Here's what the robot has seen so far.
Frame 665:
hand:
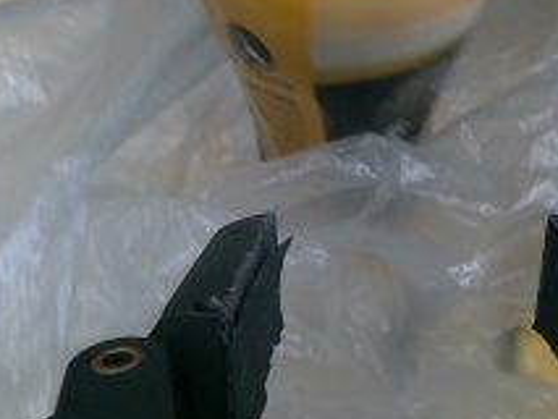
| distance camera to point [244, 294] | 8 cm |
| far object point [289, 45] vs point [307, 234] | point [307, 234] |
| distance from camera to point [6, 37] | 27 cm |
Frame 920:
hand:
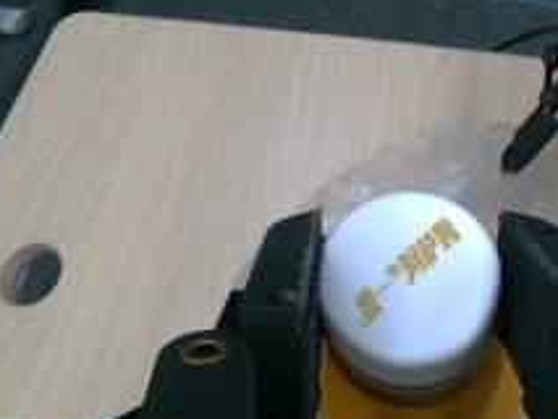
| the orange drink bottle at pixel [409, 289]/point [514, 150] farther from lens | point [514, 150] |
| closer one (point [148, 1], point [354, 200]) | point [354, 200] |
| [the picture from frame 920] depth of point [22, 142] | 52 cm |
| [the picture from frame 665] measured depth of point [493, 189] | 20 cm |
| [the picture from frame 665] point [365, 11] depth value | 10 cm |
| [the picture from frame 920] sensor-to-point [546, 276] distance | 8 cm |
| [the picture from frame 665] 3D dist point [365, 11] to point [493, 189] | 13 cm |
